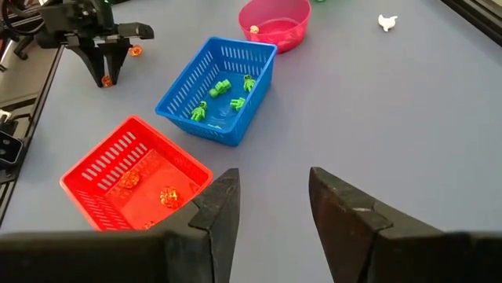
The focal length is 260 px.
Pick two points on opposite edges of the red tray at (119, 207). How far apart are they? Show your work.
Real size: about 11.4 cm
Opposite edges: (89, 221), (175, 145)
Apparent size = sqrt((175 - 89)^2 + (221 - 145)^2) = 115 px
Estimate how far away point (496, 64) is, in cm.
33.1
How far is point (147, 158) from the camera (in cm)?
35.1
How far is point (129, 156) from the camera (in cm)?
33.8
